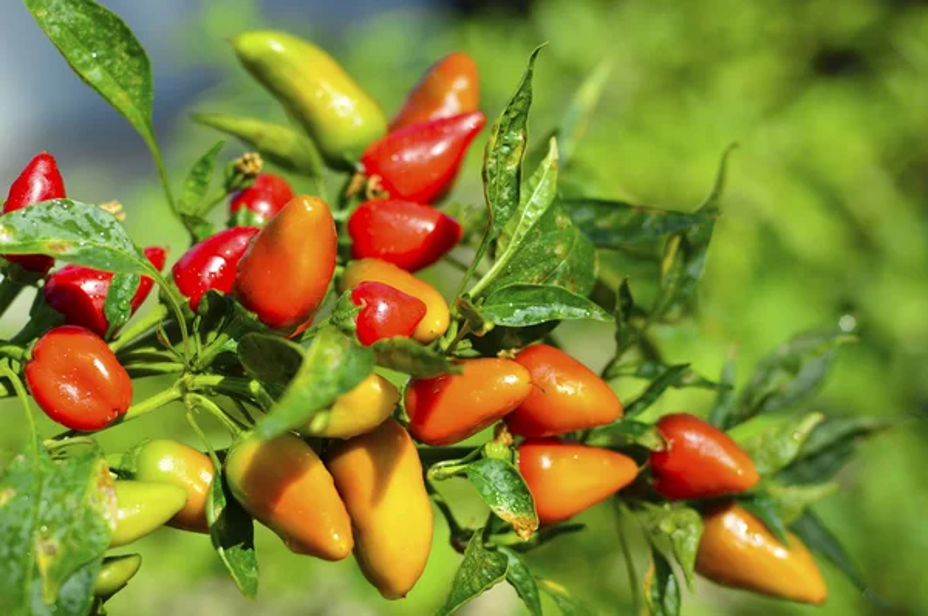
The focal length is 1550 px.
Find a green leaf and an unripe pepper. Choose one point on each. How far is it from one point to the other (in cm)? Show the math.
Green leaf: pixel (630, 222), depth ≈ 34.3 cm
Unripe pepper: pixel (385, 506), depth ≈ 28.5 cm
Difference across the image ≈ 7.6 cm
Depth difference = 34.3 - 28.5 = 5.8 cm
Distance = sqrt(difference across the image^2 + depth difference^2) = sqrt(7.6^2 + 5.8^2) = 9.6 cm
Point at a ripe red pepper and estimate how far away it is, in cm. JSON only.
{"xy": [423, 157], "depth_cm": 33.9}
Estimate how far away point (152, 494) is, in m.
0.271
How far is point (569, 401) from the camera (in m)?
0.306
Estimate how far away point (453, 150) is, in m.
0.340
